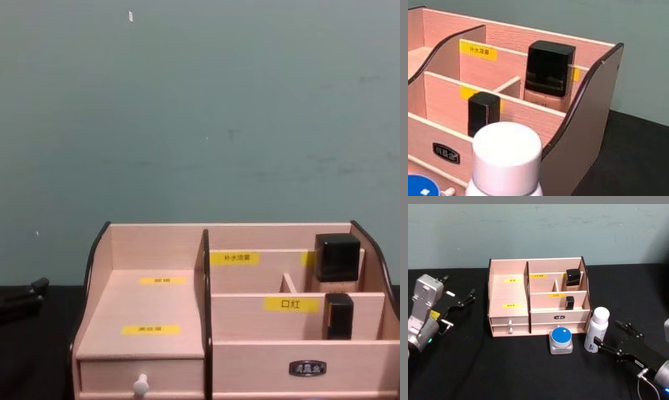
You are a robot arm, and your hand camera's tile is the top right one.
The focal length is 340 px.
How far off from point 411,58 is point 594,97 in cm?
25.2

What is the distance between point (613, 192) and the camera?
1.179 feet

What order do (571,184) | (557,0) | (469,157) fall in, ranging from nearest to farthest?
(469,157) < (571,184) < (557,0)

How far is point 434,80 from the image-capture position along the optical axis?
33.6 cm

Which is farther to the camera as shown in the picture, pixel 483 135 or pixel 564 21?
pixel 564 21

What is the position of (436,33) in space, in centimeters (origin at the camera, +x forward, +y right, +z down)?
(46.4, -14.1, -8.9)

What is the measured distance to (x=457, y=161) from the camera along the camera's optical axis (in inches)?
10.89

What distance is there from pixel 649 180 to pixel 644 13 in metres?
0.224

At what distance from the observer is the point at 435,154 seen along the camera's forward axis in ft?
0.946

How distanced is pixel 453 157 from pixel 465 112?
65 mm

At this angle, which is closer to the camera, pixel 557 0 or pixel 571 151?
pixel 571 151

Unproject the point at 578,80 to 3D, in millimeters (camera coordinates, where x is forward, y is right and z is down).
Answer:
(332, 36, -15)

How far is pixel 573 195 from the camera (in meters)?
0.347

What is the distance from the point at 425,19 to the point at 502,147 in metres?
0.353

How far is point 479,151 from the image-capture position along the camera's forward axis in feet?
0.535

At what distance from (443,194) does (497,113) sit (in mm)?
95

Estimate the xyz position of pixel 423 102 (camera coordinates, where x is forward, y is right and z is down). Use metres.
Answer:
(0.351, -0.122, 0.005)

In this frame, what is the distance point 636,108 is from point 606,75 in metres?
0.222

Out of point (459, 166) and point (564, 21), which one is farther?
point (564, 21)

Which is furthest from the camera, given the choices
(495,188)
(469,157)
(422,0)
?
(422,0)

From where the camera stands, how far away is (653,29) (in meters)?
0.487

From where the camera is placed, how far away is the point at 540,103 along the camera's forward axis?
317mm

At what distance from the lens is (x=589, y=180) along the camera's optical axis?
374 mm
